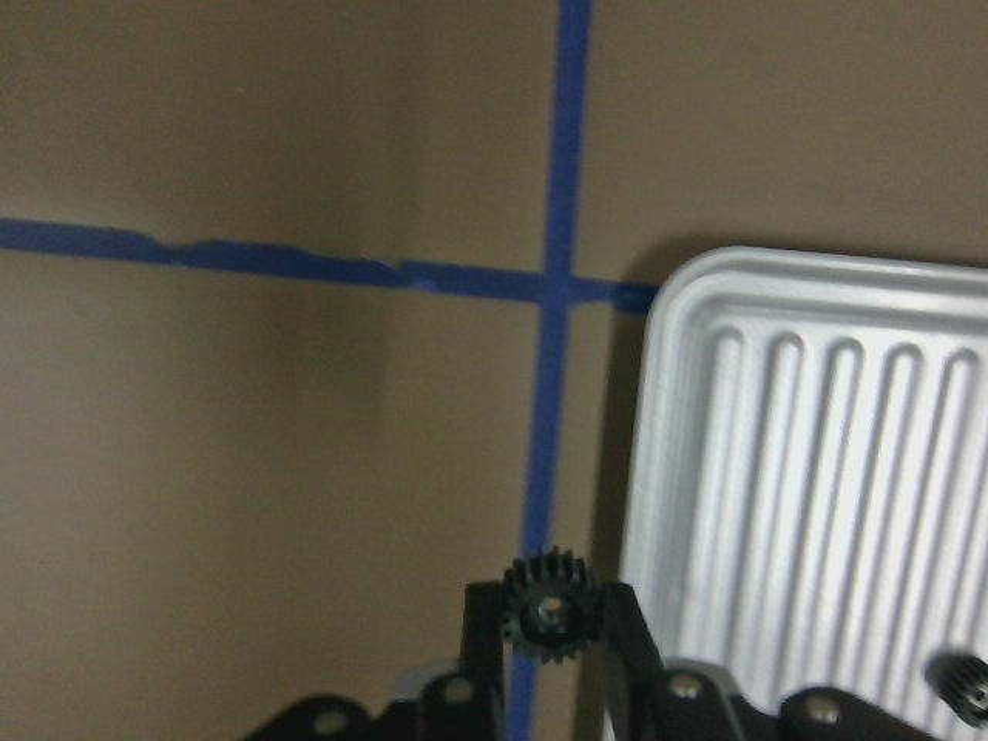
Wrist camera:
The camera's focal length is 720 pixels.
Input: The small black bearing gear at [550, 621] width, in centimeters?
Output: around 2.0 cm
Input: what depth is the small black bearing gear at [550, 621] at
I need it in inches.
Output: around 6.0 in
